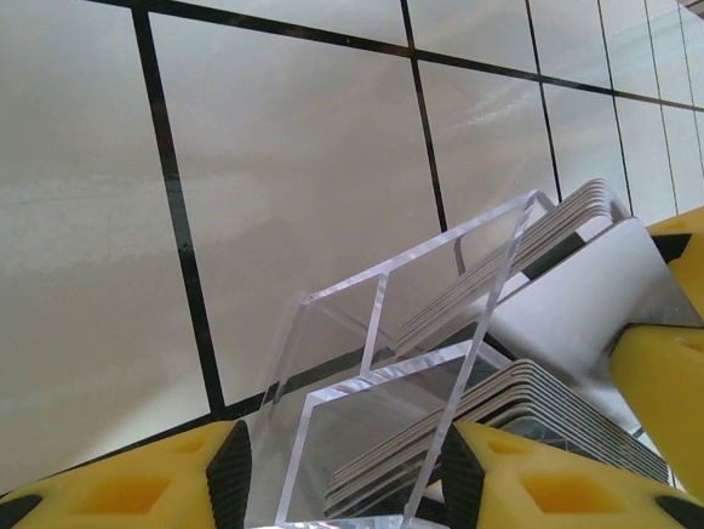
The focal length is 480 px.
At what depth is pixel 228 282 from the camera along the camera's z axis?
0.393 feet

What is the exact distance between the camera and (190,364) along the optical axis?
0.111 m

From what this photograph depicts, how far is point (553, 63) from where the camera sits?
0.256 m

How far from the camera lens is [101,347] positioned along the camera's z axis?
0.099 m

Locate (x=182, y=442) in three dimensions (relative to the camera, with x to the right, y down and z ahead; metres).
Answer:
(-0.029, 0.030, 0.080)

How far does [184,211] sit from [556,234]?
0.083 metres

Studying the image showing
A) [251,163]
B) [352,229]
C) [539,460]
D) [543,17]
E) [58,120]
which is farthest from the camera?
[543,17]

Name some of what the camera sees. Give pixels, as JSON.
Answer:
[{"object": "clear tray", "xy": [377, 341]}]

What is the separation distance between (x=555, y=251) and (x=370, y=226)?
6.6 cm

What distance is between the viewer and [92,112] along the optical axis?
0.102m

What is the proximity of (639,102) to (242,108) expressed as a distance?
32.8cm

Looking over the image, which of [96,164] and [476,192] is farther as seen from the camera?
[476,192]

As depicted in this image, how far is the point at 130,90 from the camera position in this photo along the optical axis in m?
0.107

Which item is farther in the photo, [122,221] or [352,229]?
[352,229]

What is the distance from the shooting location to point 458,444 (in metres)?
0.083

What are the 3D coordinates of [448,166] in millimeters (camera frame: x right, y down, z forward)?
(37, -37, 186)

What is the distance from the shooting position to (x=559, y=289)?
104mm

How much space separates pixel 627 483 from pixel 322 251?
3.70 inches
